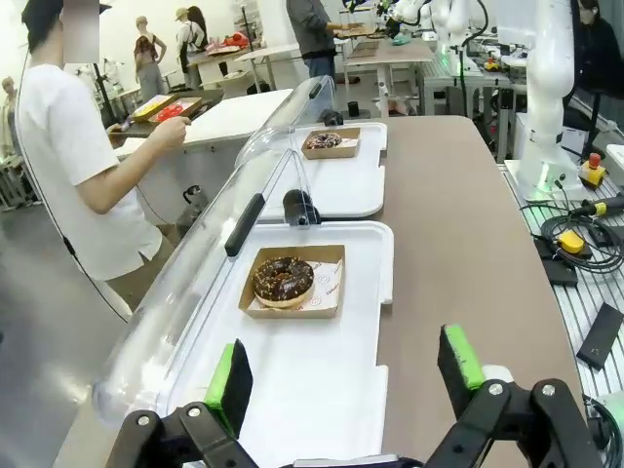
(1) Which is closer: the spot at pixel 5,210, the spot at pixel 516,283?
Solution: the spot at pixel 516,283
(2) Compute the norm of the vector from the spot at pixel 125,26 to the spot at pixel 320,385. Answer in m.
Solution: 4.66 m
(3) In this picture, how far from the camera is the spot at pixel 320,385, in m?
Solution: 0.40 m
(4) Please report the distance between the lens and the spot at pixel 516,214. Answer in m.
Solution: 0.60 m
